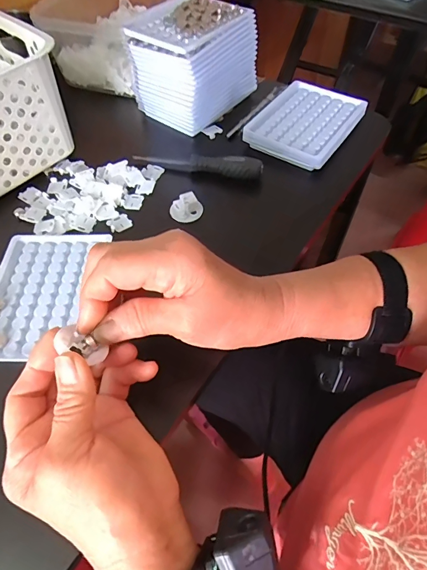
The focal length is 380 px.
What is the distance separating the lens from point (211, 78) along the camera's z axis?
423 mm

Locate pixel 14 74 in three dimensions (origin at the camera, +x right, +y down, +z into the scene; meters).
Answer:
(-0.180, -0.189, 0.346)

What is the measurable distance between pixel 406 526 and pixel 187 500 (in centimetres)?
79.7

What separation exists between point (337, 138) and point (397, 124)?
1.260 meters

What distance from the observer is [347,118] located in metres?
0.458

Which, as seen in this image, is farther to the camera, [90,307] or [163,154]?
[163,154]

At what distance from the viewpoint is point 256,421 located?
1.755ft

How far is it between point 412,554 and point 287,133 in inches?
15.47

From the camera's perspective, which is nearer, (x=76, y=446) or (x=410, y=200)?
(x=76, y=446)

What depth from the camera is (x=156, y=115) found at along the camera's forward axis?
480 millimetres

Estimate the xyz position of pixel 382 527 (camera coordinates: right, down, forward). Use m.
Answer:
(0.094, 0.134, 0.213)

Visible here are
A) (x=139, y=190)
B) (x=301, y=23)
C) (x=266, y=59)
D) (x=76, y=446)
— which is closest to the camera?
(x=76, y=446)

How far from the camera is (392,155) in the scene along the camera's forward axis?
5.212 feet

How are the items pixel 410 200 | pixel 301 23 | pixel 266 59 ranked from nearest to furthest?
pixel 301 23, pixel 266 59, pixel 410 200

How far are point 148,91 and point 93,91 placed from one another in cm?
12.9

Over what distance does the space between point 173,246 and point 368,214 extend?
1470mm

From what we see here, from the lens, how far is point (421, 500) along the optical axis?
20.3cm

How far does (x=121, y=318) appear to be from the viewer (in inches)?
9.57

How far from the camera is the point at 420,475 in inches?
8.34

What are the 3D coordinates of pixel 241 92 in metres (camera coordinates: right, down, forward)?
(0.036, -0.246, 0.492)

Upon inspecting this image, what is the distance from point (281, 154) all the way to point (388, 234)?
125.0cm

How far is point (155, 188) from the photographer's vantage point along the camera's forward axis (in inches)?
16.34

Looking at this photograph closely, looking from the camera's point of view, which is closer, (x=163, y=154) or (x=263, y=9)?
(x=163, y=154)
